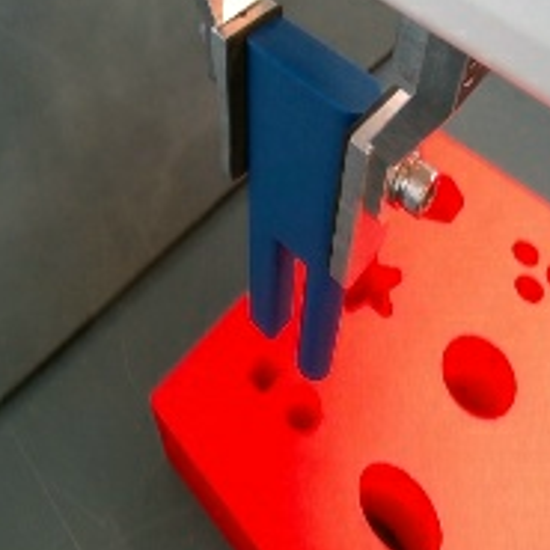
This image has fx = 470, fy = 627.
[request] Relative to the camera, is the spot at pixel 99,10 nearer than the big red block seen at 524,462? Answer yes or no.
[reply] No.
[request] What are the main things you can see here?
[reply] A metal gripper, a blue two-pronged piece and a red block with holes
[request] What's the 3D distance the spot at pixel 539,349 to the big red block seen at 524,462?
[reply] My estimate is 5.0 centimeters.
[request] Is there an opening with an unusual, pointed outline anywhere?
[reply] Yes, a star-shaped one
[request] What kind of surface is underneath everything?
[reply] A plain dark grey surface
